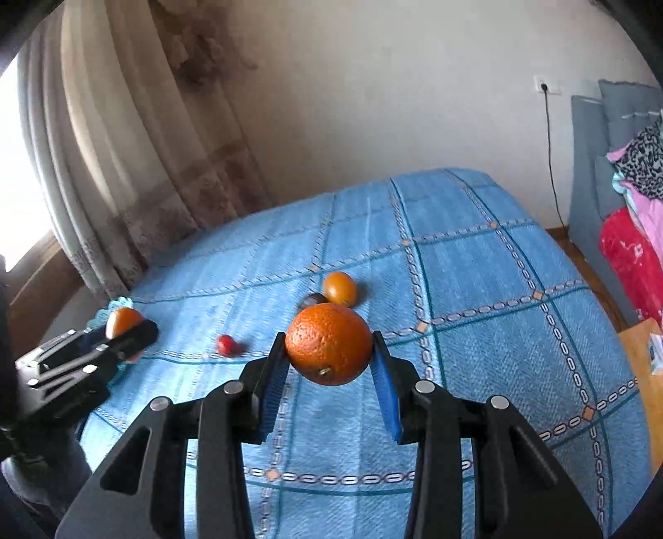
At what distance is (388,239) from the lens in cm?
33.5

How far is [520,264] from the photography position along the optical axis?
224 millimetres

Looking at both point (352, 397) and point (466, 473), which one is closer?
point (466, 473)

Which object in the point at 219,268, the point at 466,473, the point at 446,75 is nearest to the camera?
the point at 466,473

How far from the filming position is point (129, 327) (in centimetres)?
13.9

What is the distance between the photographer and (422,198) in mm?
393

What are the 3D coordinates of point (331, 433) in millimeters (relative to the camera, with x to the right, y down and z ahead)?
(2, 126, 172)

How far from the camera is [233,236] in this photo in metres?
0.532

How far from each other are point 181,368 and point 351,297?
0.770 ft

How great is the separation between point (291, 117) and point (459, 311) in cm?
110.4

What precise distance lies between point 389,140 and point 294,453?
1147mm

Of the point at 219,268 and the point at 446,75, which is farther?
the point at 446,75

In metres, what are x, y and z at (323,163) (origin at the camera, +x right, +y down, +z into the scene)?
(-0.029, -0.508, 1.110)

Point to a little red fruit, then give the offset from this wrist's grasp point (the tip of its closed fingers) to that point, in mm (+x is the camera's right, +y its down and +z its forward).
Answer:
(227,344), offset (-114, 42, 131)

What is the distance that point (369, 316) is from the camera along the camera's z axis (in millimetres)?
251

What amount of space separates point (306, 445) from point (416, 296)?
6.89 inches

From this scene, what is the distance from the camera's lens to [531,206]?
1.028m

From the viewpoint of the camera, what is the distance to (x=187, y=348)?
11.82 inches
